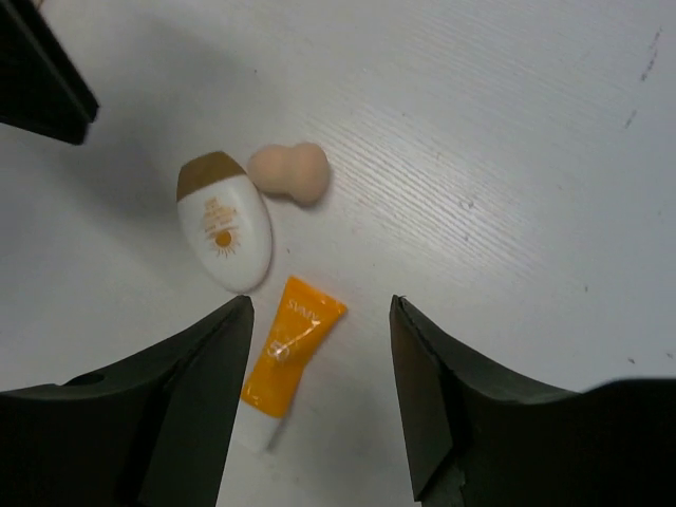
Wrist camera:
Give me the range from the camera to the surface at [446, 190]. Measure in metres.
Approximately 0.283 m.

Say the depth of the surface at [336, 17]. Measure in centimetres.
Estimated at 30.3 cm.

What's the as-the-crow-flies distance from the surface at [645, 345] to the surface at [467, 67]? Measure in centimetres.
Around 21.7 cm, point to point.

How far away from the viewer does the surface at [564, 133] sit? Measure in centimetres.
27.3 cm, roughly.

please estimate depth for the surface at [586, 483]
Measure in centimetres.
Its depth is about 4.0 cm.

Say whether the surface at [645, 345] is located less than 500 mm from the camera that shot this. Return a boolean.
true

